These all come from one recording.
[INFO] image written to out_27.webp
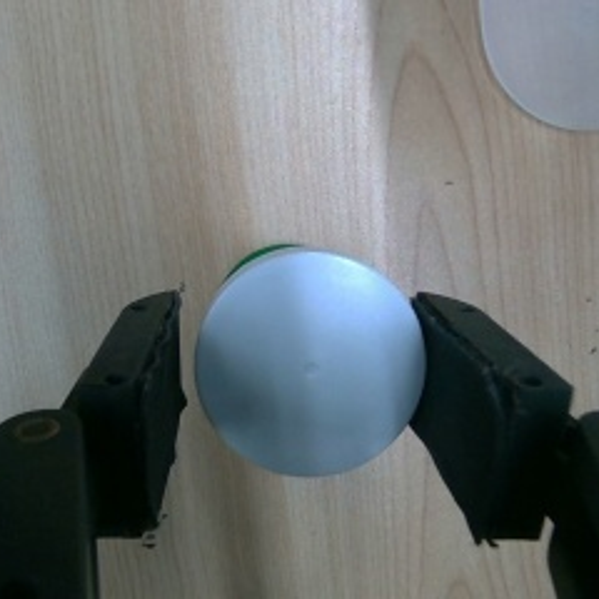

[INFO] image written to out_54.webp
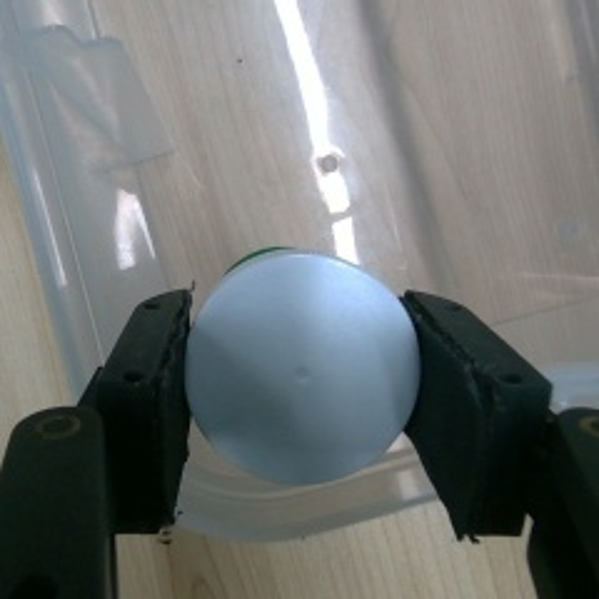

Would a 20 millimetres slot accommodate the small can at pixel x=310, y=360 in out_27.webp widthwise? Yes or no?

no

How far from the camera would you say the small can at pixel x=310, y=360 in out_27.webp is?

87 millimetres

